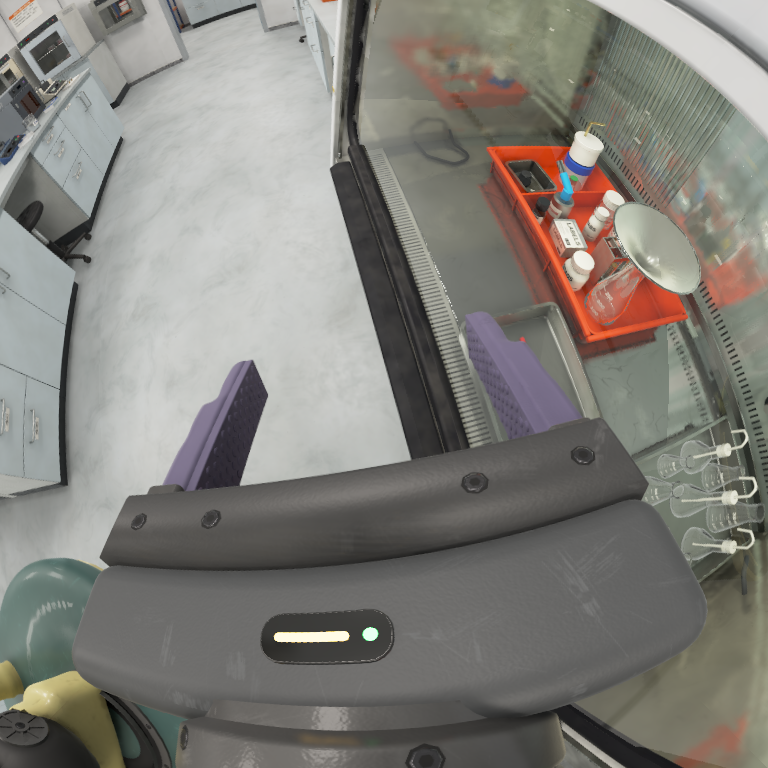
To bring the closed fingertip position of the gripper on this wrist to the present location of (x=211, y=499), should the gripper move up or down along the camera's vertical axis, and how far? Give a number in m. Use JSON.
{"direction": "down", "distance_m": 0.036}

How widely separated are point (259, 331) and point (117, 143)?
278.7 cm

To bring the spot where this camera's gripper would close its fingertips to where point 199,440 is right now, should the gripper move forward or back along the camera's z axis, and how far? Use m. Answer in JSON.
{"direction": "back", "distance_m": 0.046}

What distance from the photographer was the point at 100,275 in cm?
173.5

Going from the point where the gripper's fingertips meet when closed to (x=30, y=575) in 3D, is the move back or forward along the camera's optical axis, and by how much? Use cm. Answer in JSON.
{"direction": "forward", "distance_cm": 5.3}

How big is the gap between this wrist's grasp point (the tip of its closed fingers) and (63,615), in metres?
0.374

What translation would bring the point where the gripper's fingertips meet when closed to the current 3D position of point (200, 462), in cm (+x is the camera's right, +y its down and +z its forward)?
(-4.5, 3.5, -5.4)

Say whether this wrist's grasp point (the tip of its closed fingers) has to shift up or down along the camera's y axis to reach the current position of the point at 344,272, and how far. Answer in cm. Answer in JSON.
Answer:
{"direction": "up", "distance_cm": 50.3}

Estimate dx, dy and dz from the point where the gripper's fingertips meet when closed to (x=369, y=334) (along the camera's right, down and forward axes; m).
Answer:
(-0.051, -0.197, 1.365)

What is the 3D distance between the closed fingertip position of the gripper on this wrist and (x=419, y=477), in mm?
95

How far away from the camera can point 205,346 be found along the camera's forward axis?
5.053 feet

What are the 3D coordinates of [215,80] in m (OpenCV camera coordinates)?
(-1.665, -2.998, 2.414)

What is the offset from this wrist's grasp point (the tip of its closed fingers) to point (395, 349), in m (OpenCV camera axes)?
(0.031, -0.050, 0.498)

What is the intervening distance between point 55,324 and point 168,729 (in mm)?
2172

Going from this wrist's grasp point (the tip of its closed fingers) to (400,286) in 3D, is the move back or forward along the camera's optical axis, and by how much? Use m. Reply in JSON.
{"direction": "forward", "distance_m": 0.441}

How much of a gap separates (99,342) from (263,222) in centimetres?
115.3

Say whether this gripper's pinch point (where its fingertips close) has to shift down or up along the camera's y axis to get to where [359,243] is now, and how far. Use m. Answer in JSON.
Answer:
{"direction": "up", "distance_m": 0.285}

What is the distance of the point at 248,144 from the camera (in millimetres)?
1976

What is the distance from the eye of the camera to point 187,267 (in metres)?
1.684

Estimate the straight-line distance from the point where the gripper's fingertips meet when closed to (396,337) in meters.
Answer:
0.511
